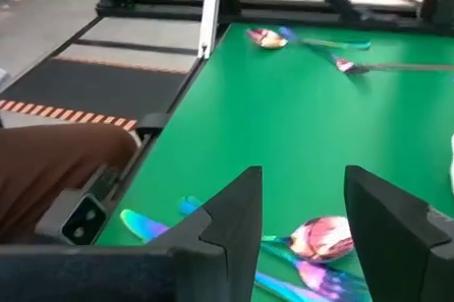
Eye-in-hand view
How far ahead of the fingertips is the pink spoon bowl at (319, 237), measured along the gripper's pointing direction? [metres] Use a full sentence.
Along where the gripper points, the separation between its tips and the pink spoon bowl at (319, 237) is 0.140 metres.
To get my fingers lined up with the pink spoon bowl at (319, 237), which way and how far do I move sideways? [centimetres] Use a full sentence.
With respect to the gripper tips, the lateral displacement of the pink spoon bowl at (319, 237) is 2.9 centimetres to the right.
